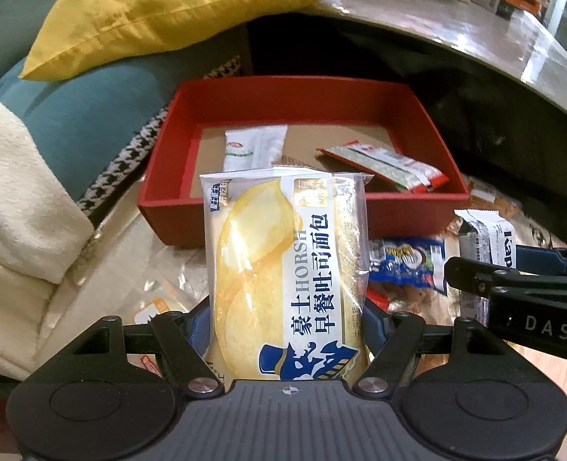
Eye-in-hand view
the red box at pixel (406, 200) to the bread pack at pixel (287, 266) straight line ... 11.6 centimetres
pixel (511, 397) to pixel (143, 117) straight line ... 29.6 centimetres
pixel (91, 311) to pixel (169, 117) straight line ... 20.3 centimetres
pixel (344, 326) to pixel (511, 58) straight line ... 34.5 centimetres
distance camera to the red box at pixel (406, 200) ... 19.7 centimetres
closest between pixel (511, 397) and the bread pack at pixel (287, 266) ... Pixel (511, 397)
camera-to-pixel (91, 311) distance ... 23.5 centimetres
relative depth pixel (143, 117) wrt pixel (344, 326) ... 10.5 centimetres
